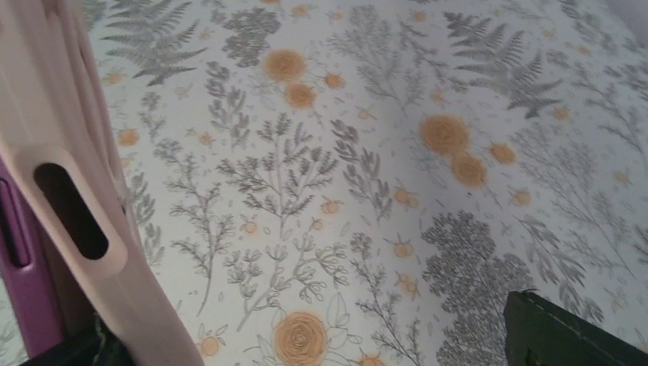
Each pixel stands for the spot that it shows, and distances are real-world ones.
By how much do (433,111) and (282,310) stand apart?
22.9 cm

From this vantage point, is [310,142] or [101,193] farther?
[310,142]

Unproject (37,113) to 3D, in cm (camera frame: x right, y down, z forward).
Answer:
(-4.8, -1.2, 6.3)

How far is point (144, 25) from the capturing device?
403 mm

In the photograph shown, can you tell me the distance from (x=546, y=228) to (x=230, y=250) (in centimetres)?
26.4

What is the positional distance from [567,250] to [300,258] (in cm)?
22.1

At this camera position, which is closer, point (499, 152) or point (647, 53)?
point (499, 152)

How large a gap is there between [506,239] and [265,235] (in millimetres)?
200

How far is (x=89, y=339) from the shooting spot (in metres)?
0.074

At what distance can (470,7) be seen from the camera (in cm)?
42.7

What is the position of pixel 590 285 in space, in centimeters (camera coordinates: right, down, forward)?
(21.3, 8.2, 29.8)

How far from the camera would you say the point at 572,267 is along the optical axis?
304mm

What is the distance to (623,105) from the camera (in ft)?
1.228

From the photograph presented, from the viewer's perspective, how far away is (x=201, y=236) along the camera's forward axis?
30.9 centimetres

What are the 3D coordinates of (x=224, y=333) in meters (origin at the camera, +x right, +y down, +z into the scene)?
(-0.073, 0.111, 0.279)

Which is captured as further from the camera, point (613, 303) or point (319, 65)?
point (319, 65)

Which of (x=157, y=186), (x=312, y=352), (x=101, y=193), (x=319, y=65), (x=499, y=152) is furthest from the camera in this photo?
(x=319, y=65)

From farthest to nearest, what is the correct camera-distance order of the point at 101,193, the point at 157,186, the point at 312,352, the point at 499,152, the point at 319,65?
the point at 319,65
the point at 499,152
the point at 157,186
the point at 312,352
the point at 101,193

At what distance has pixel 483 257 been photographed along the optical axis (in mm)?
307

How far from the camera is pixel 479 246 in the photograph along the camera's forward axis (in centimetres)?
31.0

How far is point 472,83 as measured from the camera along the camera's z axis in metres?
0.381

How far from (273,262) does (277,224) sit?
3.2cm

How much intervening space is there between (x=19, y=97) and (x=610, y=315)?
1.225ft
